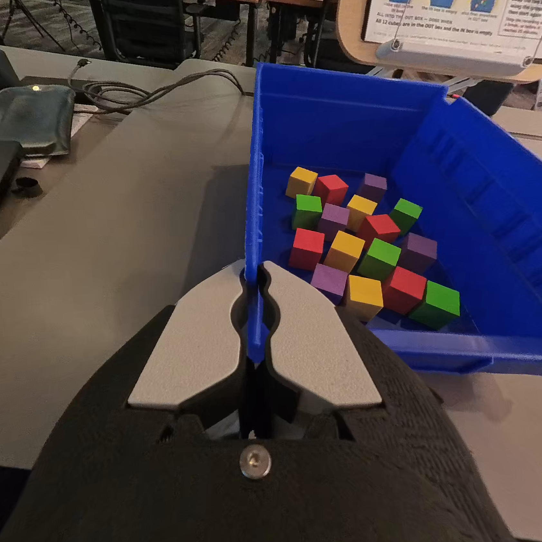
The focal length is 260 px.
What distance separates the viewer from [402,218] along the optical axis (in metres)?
0.274

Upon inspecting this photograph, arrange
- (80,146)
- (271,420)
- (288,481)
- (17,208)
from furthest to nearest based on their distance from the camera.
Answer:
(80,146)
(17,208)
(271,420)
(288,481)

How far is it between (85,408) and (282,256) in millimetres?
201

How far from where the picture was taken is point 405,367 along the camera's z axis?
0.073 meters

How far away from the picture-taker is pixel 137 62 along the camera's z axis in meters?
1.717

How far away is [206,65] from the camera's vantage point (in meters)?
0.587

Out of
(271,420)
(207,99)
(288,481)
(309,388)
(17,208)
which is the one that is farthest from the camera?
(207,99)

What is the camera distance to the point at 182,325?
8.4 centimetres

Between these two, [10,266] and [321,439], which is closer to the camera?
[321,439]

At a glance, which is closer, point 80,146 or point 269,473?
point 269,473

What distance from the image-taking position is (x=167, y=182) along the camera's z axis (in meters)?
0.302

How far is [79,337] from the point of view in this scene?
17.4cm

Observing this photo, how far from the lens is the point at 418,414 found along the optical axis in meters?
0.061

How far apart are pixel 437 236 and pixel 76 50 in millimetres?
3969

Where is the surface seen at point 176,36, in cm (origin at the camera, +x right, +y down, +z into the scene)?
(-57.1, -140.3, 160.4)

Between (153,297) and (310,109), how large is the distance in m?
0.275

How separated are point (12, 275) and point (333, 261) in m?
0.266

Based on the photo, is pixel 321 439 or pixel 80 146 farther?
pixel 80 146

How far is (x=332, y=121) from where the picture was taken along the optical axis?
0.325 metres

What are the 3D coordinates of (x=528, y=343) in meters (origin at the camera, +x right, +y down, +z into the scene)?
(0.148, 0.042, 0.155)

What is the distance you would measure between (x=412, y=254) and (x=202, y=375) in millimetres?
233

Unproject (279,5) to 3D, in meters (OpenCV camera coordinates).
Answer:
(0.053, -1.850, 1.916)

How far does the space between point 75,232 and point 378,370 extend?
0.275m
